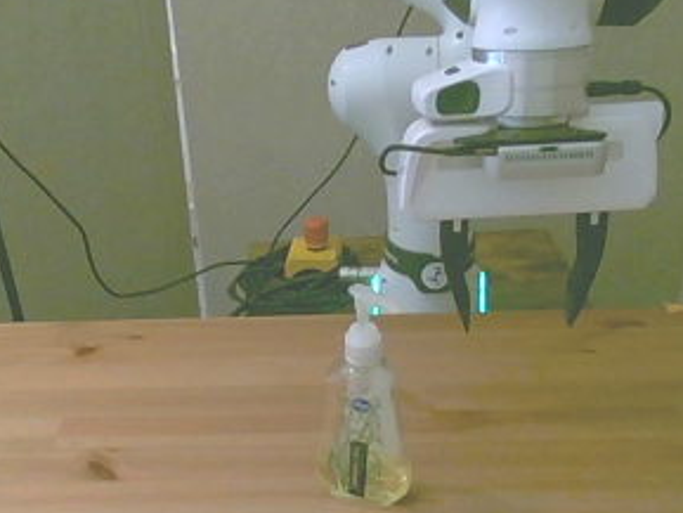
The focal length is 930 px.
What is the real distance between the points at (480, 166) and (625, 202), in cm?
11.5
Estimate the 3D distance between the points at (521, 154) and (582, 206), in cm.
6.4
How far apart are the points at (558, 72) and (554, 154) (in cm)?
6.9
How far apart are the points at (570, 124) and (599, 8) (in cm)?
10.7
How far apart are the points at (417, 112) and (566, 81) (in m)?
0.105
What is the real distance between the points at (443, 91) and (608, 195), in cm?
15.3
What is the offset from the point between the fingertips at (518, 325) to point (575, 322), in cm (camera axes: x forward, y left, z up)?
-1.3, -4.3, 0.1
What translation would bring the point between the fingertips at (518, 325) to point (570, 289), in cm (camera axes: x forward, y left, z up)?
-1.5, -3.9, 2.8
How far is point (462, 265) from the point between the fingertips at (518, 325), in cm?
7.7
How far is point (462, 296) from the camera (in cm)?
75.4
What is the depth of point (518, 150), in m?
0.698
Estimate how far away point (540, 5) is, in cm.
63.0
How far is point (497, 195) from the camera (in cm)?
71.0
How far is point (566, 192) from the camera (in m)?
0.709
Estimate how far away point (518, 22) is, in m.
0.639
